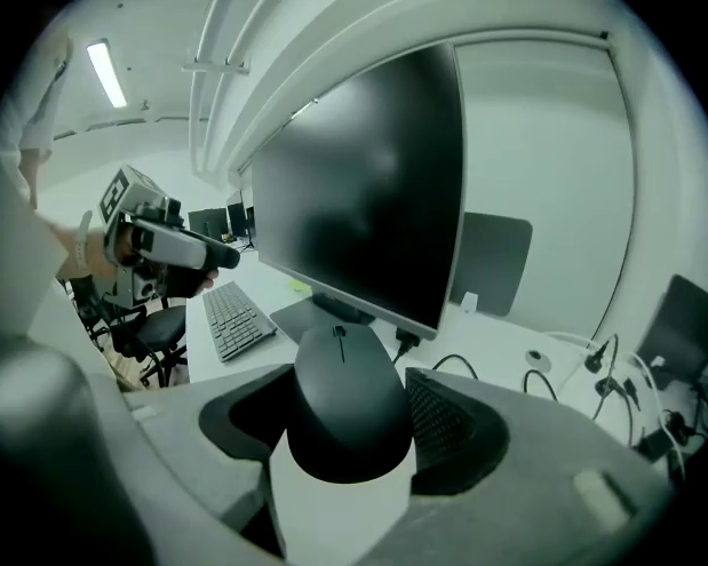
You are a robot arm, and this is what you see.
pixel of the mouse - (345, 407)
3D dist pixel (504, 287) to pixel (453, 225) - 340 millimetres
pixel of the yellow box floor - not found
